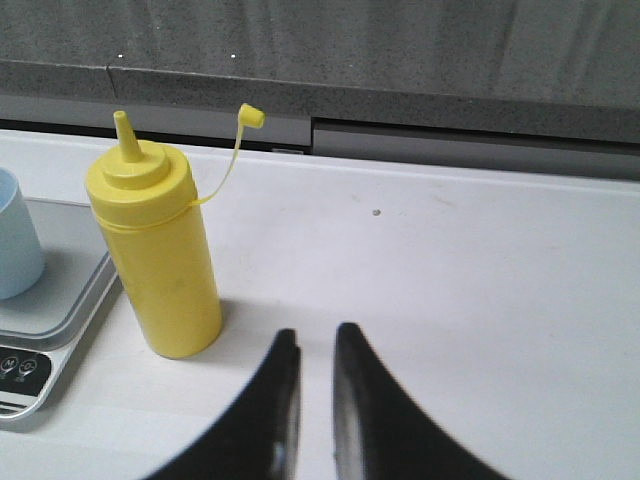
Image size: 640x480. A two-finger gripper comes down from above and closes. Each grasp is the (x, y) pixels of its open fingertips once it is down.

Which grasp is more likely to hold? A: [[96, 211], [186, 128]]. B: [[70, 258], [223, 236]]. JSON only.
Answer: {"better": "A", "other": "misses"}

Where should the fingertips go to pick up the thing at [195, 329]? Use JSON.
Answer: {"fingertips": [[65, 177], [201, 153]]}

